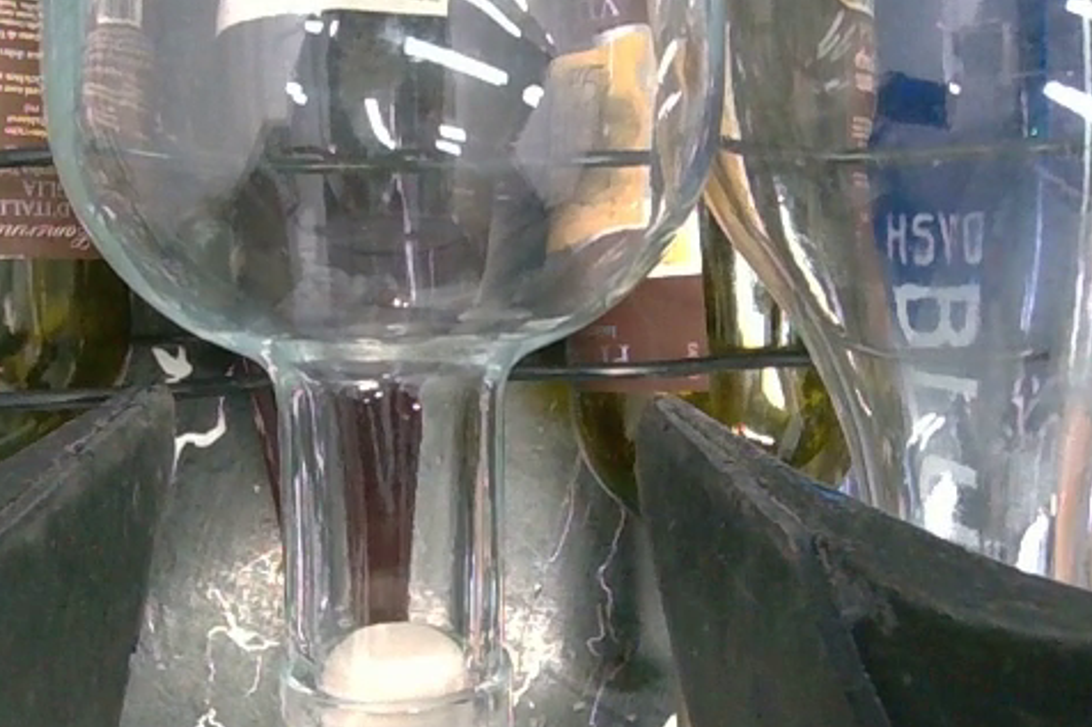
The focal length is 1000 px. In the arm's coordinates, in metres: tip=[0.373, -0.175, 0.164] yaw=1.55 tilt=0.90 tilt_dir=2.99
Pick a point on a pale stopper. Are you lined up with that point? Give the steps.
Pale stopper: at (398, 668)
Spot straight below the gripper: (399, 416)
Offset right in the picture: about -0.002 m
Offset up in the picture: about -0.033 m
Picture right, in the arm's axes = (cos(yaw), sin(yaw)) = (cos(1.55), sin(1.55)) = (0.021, 1.000)
Picture up, in the arm's axes = (-sin(yaw), cos(yaw)) = (-1.000, 0.021)
Move = offset right * picture right + offset up * picture up = -0.002 * (0.021, 1.000) + (-0.033) * (-1.000, 0.021) = (0.033, -0.003) m
New position = tip + move = (0.373, -0.175) + (0.033, -0.003) = (0.406, -0.178) m
Distance to move = sqrt(0.033^2 + (-0.003)^2) = 0.033 m
Lined up (within 0.02 m)? 0.033 >= 0.02, so no
